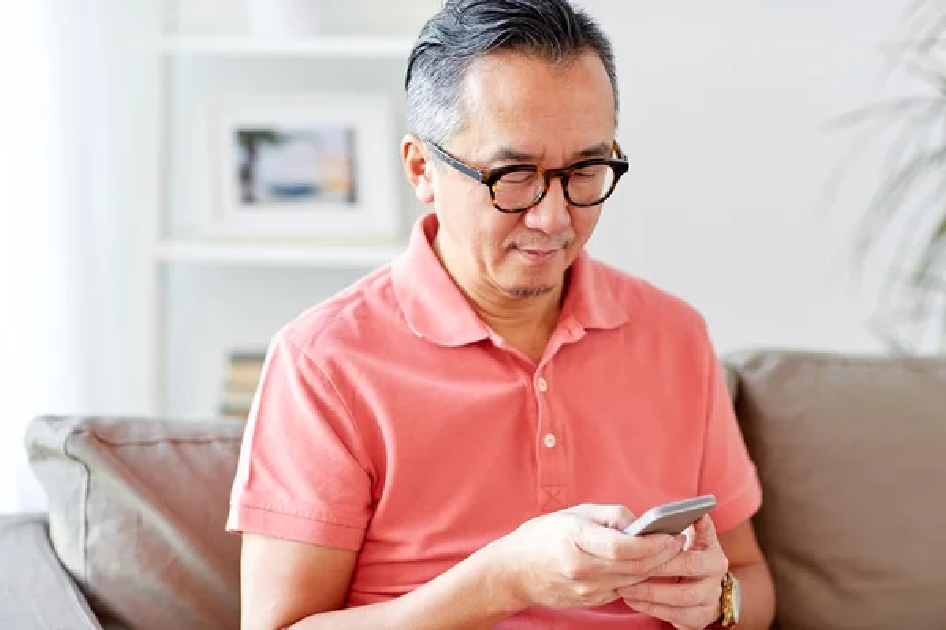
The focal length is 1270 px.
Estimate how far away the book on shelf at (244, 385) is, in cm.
269.7
